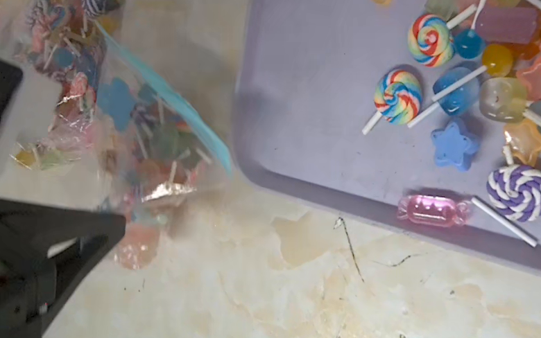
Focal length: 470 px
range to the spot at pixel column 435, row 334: 0.24 meters
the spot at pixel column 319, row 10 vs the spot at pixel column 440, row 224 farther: the spot at pixel column 319, row 10
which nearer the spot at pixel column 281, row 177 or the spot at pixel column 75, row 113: the spot at pixel column 281, row 177
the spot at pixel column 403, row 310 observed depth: 0.25 meters
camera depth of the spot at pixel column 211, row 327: 0.34 meters
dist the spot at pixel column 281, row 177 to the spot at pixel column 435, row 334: 0.12 meters
